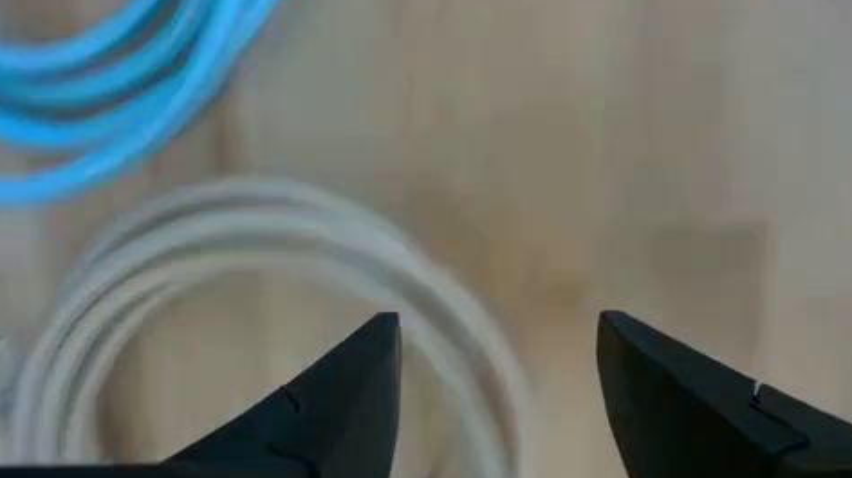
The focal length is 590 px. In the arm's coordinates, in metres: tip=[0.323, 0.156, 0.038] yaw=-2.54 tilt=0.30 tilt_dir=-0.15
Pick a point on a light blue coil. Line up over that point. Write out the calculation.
Light blue coil: at (4, 87)
Where the gripper would land: (538, 281)
Error right in the picture ≈ -0.143 m
Error up in the picture ≈ 0.052 m
Picture right, in the arm's axes = (cos(yaw), sin(yaw)) = (cos(-2.54), sin(-2.54)) = (-0.824, -0.566)
Picture up, in the arm's axes = (-sin(yaw), cos(yaw)) = (0.566, -0.824)
Move = error right × picture right + error up × picture up = -0.143 × (-0.824, -0.566) + 0.052 × (0.566, -0.824) = (0.147, 0.038) m
Target = tip + move = (0.323, 0.156) + (0.147, 0.038) = (0.470, 0.194) m
Distance to move = √(0.147² + 0.038²) = 0.152 m
Already lined up (within 0.02 m)? 0.152 ≥ 0.02, so no
